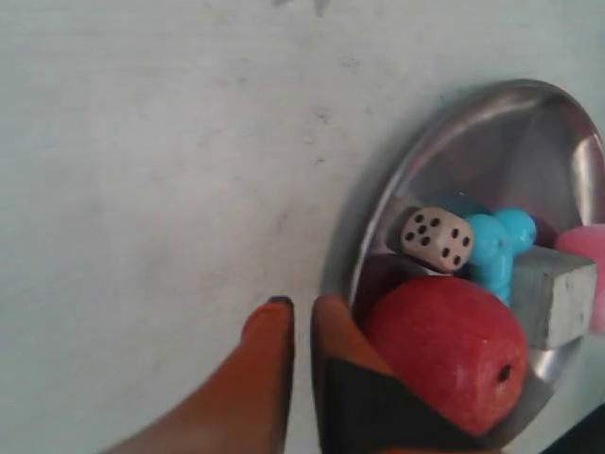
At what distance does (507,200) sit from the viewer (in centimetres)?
30.7

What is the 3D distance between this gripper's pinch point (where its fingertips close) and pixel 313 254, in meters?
0.12

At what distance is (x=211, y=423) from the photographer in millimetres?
67

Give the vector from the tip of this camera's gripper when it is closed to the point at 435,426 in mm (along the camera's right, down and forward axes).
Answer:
(18, 0, -52)

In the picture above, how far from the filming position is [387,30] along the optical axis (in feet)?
0.79

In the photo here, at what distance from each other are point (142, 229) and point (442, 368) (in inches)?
5.49

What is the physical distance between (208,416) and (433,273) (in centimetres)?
22.1

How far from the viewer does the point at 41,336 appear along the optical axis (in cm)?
17.4

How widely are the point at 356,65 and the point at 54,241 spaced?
0.16m

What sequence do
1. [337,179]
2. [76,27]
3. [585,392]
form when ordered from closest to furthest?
[76,27], [337,179], [585,392]

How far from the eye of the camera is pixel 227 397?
0.242 ft

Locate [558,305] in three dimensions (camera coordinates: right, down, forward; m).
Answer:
(0.150, 0.058, 0.273)

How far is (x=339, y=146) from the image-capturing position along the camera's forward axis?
0.771ft

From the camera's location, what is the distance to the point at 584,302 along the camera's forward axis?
29.0 cm

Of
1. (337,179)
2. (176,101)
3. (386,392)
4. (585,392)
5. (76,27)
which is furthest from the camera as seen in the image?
(585,392)

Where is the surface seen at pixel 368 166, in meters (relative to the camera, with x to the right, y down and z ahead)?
(0.036, -0.021, 0.246)

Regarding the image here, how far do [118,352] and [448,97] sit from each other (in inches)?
8.51

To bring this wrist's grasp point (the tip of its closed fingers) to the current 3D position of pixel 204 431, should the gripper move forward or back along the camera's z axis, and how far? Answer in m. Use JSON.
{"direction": "back", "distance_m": 0.054}

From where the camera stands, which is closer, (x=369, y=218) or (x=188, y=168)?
(x=188, y=168)

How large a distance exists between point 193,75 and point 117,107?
33 millimetres

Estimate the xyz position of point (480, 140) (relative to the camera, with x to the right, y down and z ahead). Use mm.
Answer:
(109, -40, 283)

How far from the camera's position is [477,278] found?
11.15 inches

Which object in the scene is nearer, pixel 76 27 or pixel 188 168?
pixel 76 27

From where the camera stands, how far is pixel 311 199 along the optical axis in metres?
0.23

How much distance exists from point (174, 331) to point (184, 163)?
7.2cm

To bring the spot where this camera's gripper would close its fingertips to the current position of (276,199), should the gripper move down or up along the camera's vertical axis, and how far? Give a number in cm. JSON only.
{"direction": "up", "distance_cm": 3.5}

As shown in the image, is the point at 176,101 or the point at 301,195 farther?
the point at 301,195
